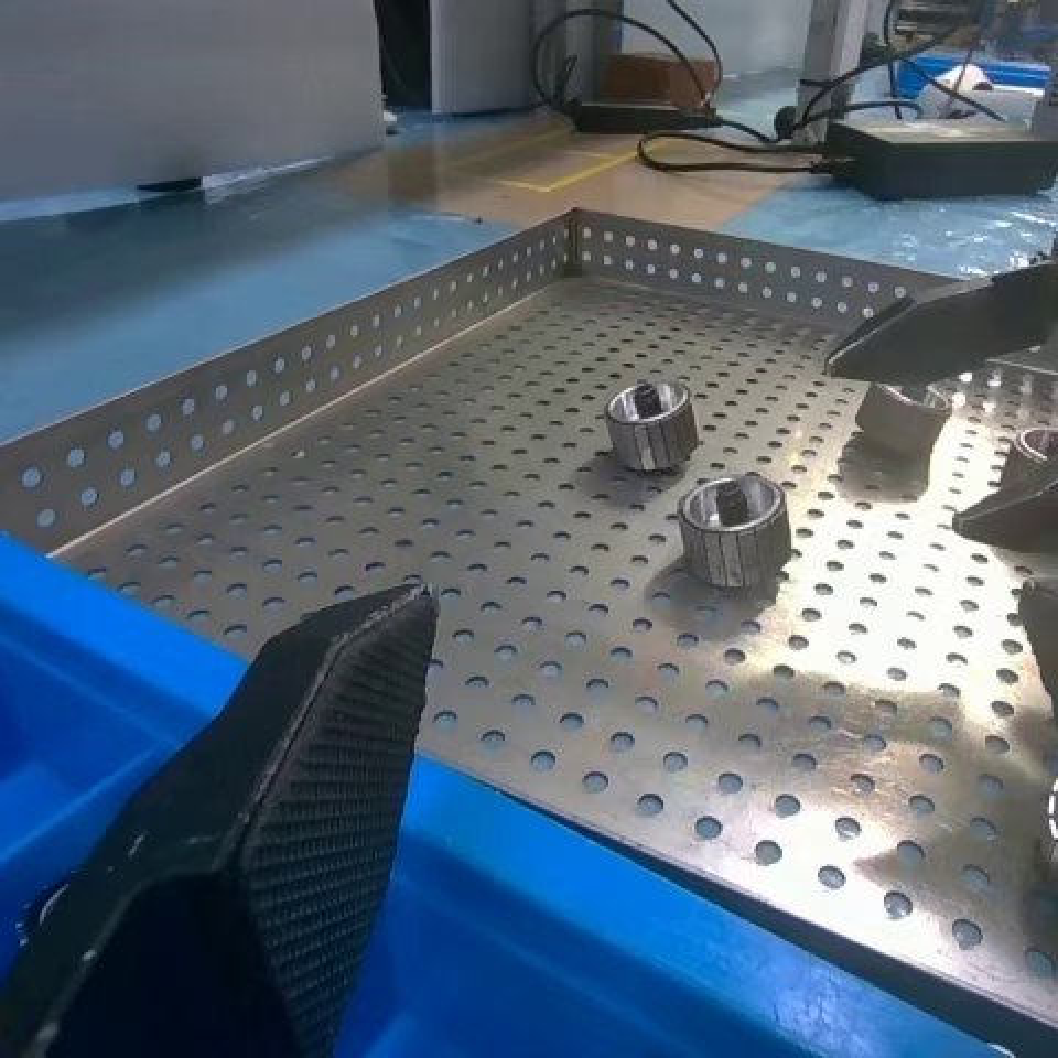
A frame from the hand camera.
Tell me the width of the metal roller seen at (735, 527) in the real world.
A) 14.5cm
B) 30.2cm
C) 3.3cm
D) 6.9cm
C

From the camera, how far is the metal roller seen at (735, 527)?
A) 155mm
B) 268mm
B

